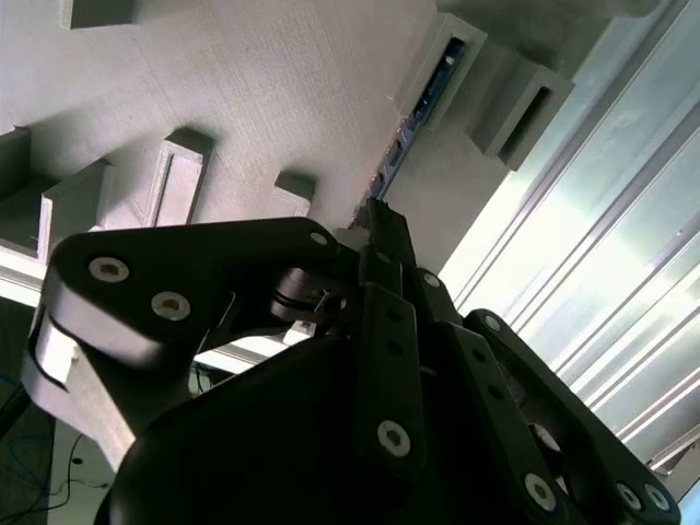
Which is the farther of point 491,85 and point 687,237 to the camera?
point 687,237

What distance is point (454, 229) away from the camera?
20.5 centimetres

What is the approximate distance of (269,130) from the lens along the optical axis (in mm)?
181

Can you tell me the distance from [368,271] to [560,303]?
164mm

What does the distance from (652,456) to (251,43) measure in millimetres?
359

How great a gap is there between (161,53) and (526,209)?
0.559 ft

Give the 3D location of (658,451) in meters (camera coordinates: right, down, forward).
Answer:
(0.215, 0.133, 0.296)

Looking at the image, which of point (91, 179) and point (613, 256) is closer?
point (91, 179)

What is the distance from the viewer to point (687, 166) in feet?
0.63

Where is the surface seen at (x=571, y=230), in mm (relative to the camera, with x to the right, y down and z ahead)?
(108, -14, 209)

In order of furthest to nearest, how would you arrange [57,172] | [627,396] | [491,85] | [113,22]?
[627,396]
[57,172]
[491,85]
[113,22]

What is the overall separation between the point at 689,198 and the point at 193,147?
22.4 centimetres

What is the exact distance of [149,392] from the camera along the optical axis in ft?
0.23

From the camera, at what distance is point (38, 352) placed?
0.08 meters

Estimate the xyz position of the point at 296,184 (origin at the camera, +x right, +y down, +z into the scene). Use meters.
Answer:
(-0.023, -0.033, 0.189)

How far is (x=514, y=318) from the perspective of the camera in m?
0.24

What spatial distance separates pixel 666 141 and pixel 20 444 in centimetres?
196.5

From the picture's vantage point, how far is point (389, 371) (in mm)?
79

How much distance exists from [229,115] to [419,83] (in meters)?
0.08

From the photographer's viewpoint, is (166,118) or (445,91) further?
(166,118)

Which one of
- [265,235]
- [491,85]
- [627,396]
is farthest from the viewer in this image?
[627,396]

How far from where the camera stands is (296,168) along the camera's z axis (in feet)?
0.62

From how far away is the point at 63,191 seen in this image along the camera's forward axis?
164mm
